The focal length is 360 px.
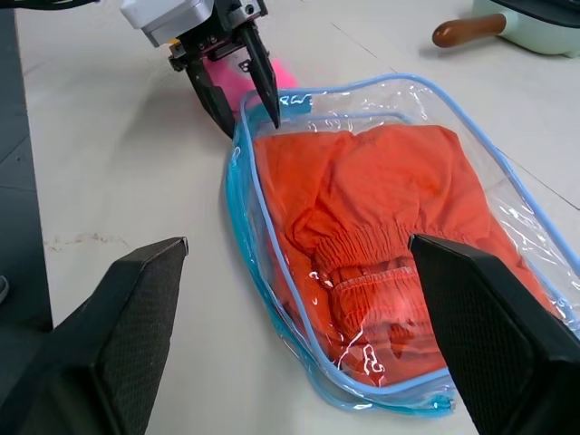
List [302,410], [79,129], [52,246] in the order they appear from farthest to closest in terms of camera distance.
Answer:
[79,129]
[52,246]
[302,410]

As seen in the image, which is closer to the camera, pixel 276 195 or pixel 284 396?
pixel 284 396

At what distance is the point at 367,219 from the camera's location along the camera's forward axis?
233 mm

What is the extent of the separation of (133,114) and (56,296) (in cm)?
18.3

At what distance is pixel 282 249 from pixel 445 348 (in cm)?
14.1

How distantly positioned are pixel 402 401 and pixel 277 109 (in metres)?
0.212

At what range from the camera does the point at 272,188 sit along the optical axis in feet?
0.815

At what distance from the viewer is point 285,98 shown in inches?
12.09

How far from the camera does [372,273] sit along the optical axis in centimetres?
20.9

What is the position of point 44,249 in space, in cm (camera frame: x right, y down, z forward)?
(-15.7, 2.2, 23.2)

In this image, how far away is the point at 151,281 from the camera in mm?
75

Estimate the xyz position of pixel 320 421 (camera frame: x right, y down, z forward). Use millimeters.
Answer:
(18, 103, 178)

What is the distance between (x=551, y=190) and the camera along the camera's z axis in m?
0.301

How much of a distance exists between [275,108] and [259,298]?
144 millimetres

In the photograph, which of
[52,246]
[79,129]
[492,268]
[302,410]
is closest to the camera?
[492,268]

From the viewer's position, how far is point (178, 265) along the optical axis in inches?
3.79

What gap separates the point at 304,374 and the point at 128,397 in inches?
5.71

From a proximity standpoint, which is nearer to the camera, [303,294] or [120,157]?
[303,294]

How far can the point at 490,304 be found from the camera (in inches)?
2.59

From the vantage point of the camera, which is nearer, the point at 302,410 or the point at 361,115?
the point at 302,410

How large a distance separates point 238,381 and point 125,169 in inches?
7.38

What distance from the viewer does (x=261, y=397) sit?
0.184 m

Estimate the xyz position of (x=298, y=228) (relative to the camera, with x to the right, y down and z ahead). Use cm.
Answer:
(0.9, 0.8, 22.9)
